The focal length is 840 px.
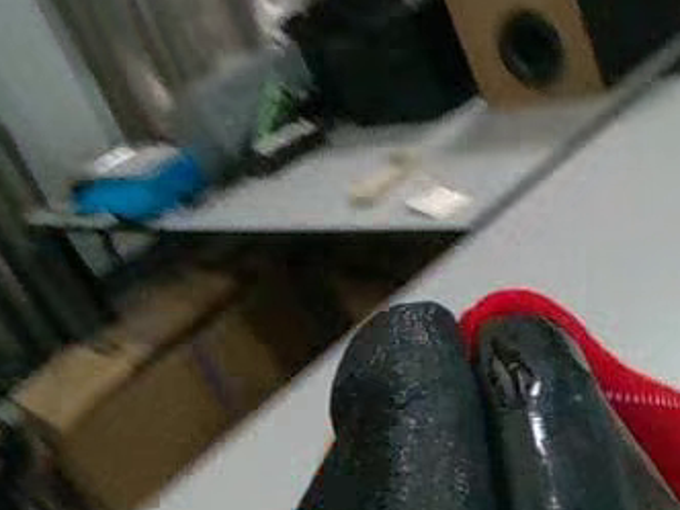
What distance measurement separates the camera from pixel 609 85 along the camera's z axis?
102.2 centimetres

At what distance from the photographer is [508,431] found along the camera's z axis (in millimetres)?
70

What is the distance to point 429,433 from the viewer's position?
68 millimetres

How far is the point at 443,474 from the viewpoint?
0.064 meters

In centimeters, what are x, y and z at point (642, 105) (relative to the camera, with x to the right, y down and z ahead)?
(35.2, -17.3, 94.6)

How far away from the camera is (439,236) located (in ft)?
2.935

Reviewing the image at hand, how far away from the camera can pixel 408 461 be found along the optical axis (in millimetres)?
65

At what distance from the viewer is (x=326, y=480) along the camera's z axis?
0.069m

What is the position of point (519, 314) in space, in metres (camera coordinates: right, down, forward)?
(0.020, 0.007, 0.089)

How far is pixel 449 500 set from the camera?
2.41 inches

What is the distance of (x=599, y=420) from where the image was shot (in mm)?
69

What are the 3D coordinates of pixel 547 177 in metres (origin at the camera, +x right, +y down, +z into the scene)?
(0.226, -0.083, 0.888)
